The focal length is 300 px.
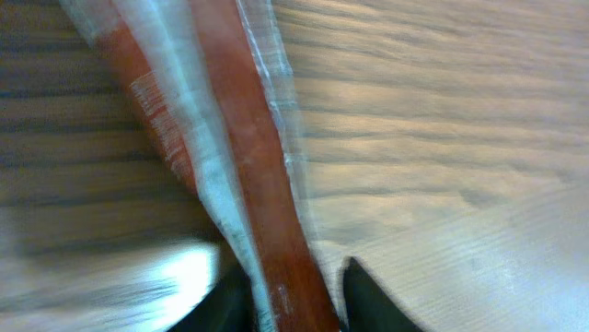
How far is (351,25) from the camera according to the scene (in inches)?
4.57

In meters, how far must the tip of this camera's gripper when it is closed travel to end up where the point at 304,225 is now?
0.03

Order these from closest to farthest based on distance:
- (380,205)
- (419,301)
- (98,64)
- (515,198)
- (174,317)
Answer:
(98,64) → (174,317) → (380,205) → (419,301) → (515,198)

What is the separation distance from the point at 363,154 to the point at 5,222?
121 mm

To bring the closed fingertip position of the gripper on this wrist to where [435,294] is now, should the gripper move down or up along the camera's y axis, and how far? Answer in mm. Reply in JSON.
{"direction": "down", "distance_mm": 38}

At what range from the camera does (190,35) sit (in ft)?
0.28

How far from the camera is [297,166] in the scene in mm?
117

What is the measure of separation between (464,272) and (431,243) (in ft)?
0.13

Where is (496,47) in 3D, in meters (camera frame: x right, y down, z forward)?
(0.103, -0.061, 0.152)

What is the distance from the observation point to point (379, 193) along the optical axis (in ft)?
0.45

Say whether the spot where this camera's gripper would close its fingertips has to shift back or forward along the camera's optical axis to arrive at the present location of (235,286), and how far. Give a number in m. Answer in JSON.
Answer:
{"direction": "back", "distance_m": 0.023}

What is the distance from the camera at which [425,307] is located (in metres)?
0.17

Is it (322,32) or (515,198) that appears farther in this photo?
(515,198)

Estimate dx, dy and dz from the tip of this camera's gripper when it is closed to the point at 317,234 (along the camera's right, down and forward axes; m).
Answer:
(0.010, -0.005, 0.031)

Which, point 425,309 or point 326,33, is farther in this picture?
point 425,309

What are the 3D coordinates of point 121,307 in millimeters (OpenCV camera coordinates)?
(-59, 47, 99)

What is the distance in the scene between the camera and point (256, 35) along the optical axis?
0.10 meters

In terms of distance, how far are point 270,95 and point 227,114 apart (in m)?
0.02

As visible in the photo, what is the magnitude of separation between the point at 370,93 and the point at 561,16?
141 mm

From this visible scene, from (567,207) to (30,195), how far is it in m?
0.30

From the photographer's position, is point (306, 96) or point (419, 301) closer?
point (306, 96)

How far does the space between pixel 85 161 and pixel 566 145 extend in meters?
0.27

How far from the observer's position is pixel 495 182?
171 mm

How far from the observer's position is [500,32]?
151 mm

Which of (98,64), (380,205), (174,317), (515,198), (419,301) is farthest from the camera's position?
(515,198)

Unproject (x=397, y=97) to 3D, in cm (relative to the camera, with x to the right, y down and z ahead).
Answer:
(4.4, -3.0, 13.1)

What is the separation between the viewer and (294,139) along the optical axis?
0.376 feet
